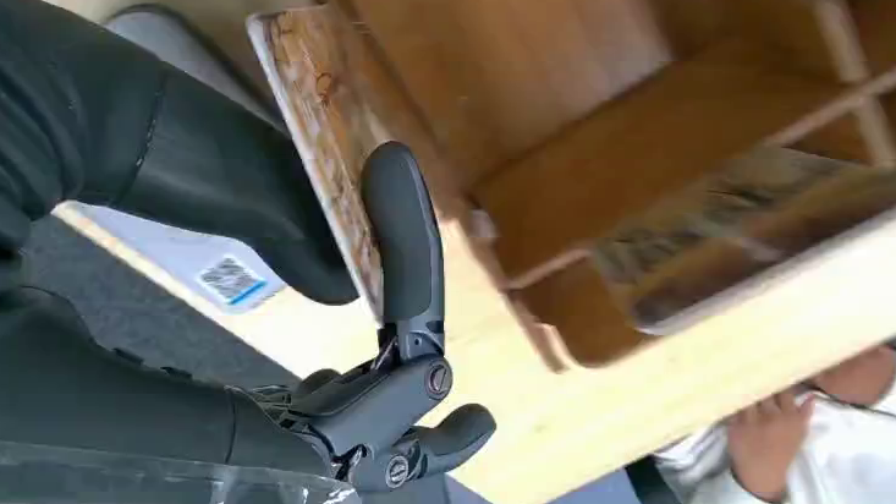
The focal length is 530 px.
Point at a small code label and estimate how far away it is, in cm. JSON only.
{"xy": [229, 277], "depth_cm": 25.1}
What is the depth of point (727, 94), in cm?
15.3
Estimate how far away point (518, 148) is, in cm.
18.7
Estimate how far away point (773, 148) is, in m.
0.13
